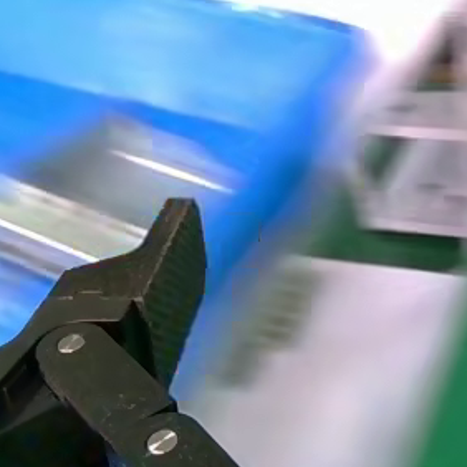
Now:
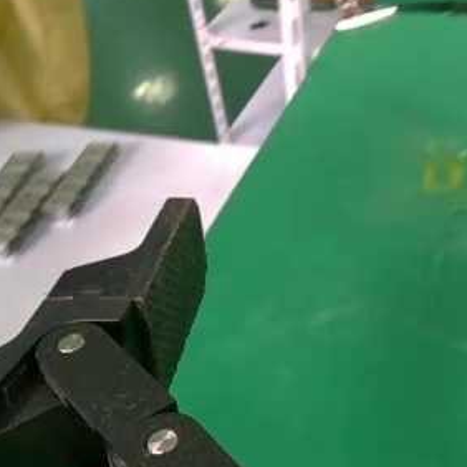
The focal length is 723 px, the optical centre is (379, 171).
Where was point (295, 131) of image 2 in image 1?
out of view
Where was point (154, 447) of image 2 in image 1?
on the gripper
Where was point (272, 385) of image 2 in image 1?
out of view
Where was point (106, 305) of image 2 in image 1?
on the gripper
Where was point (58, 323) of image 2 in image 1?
on the gripper
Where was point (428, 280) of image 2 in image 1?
out of view
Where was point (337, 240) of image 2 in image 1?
out of view
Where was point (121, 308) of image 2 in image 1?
on the gripper
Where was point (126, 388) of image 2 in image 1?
on the gripper
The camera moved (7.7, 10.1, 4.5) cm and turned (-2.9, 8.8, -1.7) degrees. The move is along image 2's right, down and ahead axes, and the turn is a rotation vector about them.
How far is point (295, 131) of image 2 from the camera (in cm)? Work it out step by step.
In image 1: out of view, so can't triangulate
Depth by eye ~ 61.9 cm
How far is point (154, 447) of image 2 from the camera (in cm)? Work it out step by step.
In image 1: it moves with the camera, so can't triangulate
Depth by eye ~ 8.6 cm
